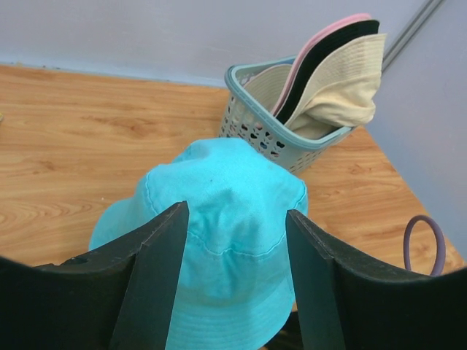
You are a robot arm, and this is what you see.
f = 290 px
Prompt: Swinging the camera right or left: which one points it more away from the black fabric at <357, 29>?
Response: left

Prompt: Suppose another picture is butted against this photo's right edge. Is the black fabric at <357, 29> nearer that shared border than the opposite edge?
Response: yes

